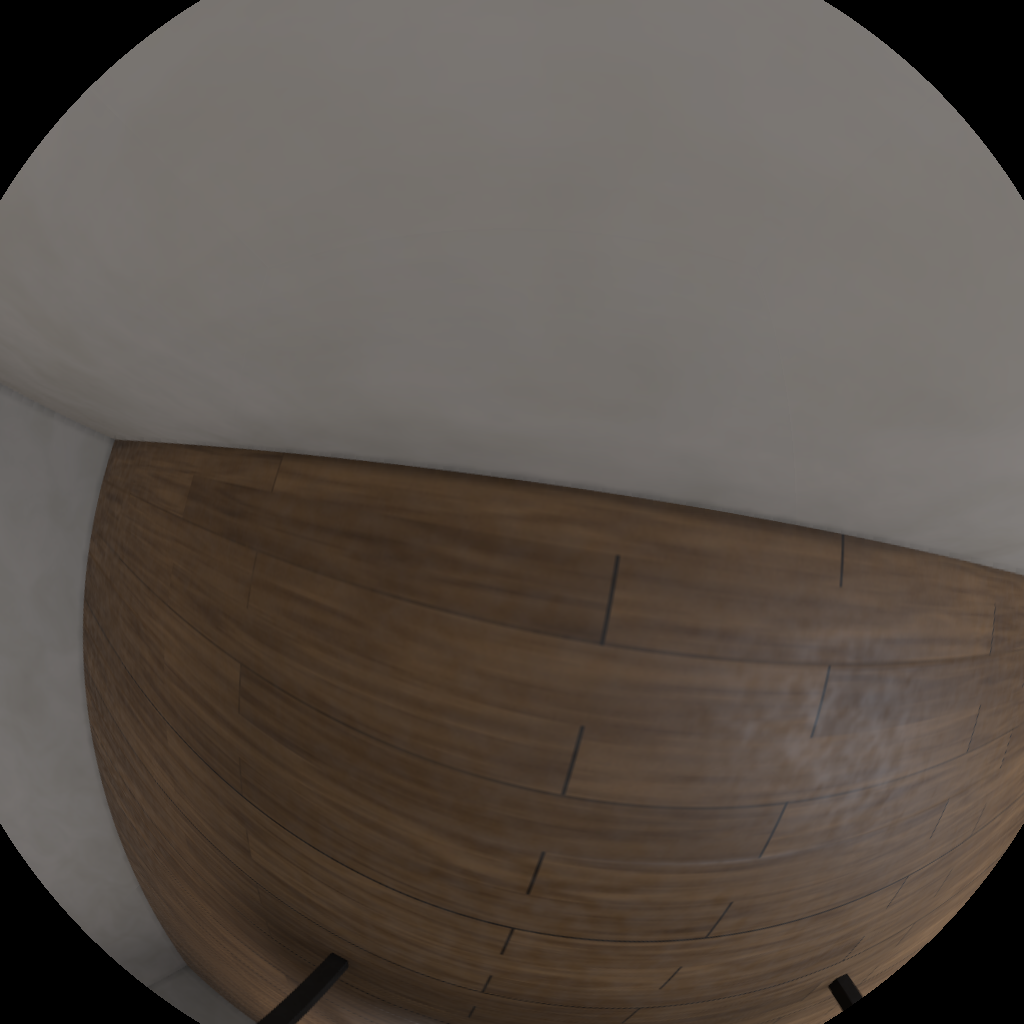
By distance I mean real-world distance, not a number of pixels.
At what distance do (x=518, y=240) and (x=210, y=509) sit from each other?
3.425 feet

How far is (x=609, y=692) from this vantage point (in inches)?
19.77

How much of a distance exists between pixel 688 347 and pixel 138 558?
1.661 meters

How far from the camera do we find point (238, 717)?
607 millimetres

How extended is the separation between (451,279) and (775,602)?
63.0 centimetres

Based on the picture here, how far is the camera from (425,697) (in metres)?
0.551

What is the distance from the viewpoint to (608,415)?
0.328 metres

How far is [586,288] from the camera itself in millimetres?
180

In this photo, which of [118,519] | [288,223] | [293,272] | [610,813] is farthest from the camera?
[118,519]

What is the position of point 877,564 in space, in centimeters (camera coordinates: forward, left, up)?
(43.8, -70.9, -10.2)

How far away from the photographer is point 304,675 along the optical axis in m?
0.600

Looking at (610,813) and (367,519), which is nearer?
(610,813)

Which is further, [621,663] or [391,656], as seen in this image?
[391,656]

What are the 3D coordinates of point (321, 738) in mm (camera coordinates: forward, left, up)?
(563, 388, -461)

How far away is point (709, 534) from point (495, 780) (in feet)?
1.794

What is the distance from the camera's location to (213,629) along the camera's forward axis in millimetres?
673

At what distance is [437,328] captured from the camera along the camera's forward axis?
24.5 centimetres

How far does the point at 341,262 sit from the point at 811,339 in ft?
0.996

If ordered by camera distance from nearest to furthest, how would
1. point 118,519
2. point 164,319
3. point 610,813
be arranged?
point 164,319, point 610,813, point 118,519

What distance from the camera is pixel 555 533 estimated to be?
0.575 meters

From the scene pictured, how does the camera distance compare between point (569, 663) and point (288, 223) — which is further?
point (569, 663)

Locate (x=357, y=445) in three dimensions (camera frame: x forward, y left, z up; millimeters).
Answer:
(582, 269, 116)

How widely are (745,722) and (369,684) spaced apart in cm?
66.3
